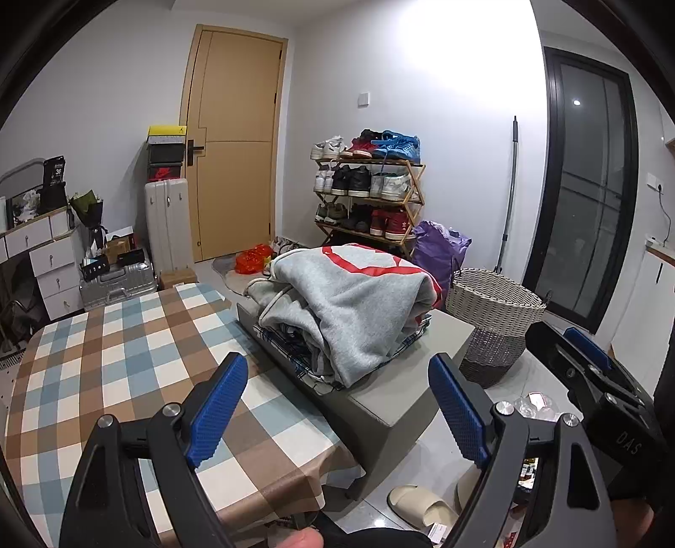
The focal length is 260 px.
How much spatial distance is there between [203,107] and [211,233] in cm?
99.1

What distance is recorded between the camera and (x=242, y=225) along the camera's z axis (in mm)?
2042

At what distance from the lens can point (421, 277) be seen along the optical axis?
0.326 meters

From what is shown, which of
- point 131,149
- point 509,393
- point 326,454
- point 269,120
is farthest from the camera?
point 269,120

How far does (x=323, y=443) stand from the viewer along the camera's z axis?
0.278 m

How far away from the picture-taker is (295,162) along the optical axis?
193.6 cm

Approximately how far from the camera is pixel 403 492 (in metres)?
0.454

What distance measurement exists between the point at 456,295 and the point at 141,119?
2.064 meters

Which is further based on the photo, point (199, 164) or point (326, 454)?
point (199, 164)

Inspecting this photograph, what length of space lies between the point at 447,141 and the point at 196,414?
134.4cm

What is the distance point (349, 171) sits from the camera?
1.255 m

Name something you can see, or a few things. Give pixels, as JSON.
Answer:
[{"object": "checked table", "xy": [126, 358]}, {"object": "grey sweatshirt", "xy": [354, 303]}, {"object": "grey box", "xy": [401, 405]}]

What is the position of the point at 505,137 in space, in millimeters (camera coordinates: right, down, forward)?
(730, -611, 875)

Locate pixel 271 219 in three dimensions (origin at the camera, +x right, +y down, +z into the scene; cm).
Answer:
(-56.9, -47.4, 220.8)

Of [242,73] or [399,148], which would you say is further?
[242,73]

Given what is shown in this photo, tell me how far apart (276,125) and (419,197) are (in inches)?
57.59

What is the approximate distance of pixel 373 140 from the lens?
1174 mm

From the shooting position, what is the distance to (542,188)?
810 mm
